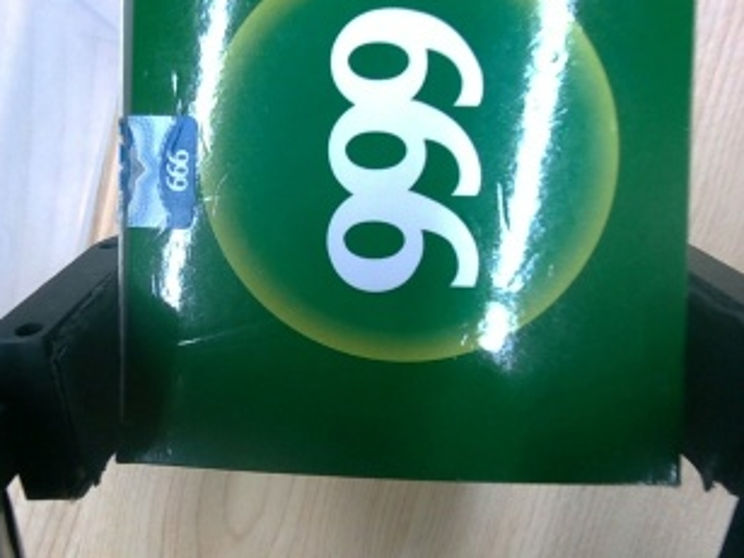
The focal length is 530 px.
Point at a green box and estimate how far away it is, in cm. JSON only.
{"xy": [404, 138], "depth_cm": 7.1}
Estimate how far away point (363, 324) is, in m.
0.073
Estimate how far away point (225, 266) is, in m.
0.074
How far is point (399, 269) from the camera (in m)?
0.072
